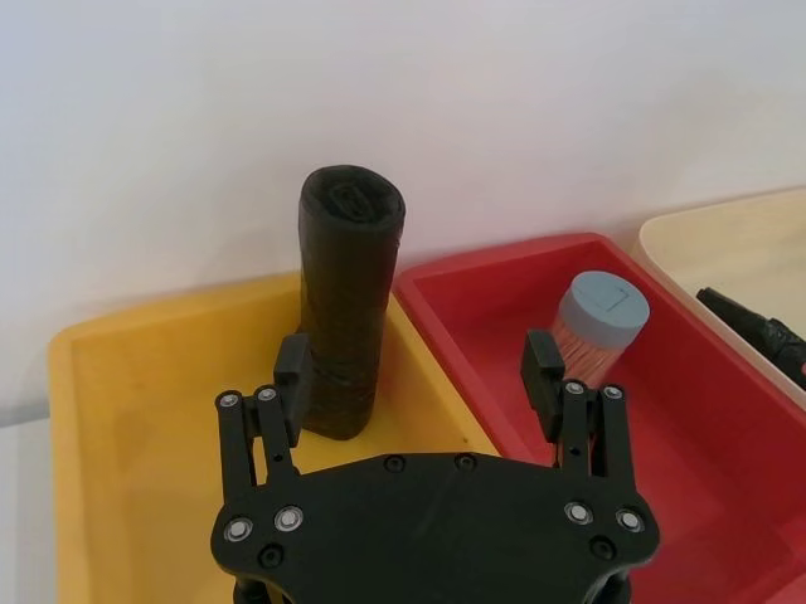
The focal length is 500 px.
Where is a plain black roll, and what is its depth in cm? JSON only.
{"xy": [350, 208], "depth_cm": 20.5}
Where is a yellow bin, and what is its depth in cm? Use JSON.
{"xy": [139, 374], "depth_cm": 28.2}
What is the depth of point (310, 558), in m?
0.101
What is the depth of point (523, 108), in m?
0.294
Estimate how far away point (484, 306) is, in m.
0.378
